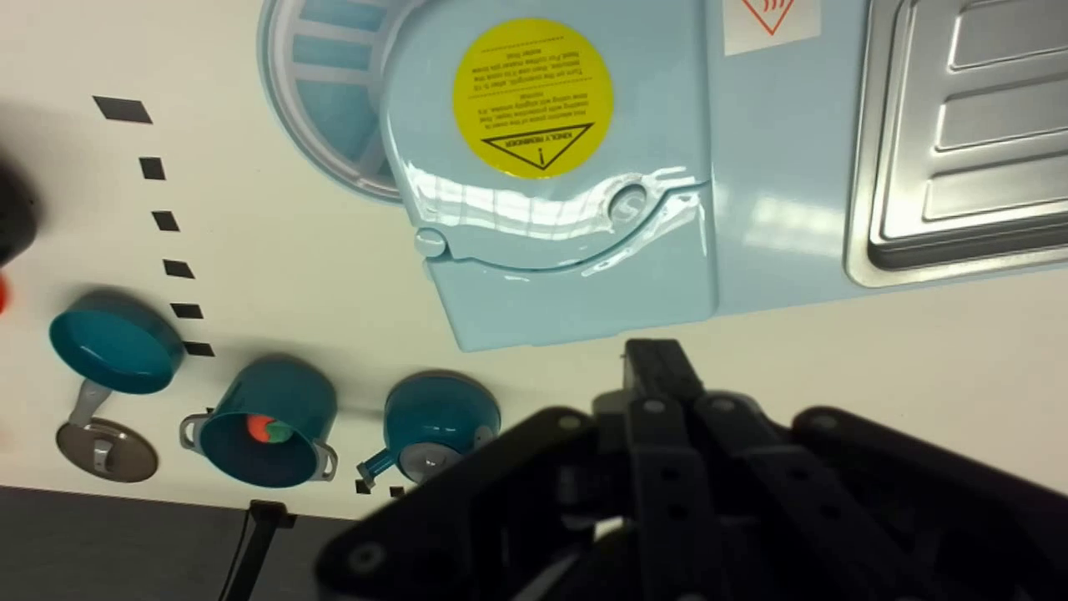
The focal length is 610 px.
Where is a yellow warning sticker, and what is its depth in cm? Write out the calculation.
Location: (534, 98)
Edge pixels: (452, 98), (612, 98)
Apparent span = 612 - 452 = 160 px
Physical span ~ 6.4 cm
Depth = focal length * physical span / apparent span = 610 * 6.4 / 160 = 24.4 cm
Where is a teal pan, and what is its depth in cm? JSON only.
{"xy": [116, 344], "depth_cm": 60.4}
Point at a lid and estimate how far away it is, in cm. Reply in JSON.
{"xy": [108, 451], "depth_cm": 70.1}
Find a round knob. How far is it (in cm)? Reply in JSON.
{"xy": [430, 242], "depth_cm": 28.8}
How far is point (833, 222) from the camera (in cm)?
28.0
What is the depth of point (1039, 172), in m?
0.270
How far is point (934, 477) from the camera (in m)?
0.104
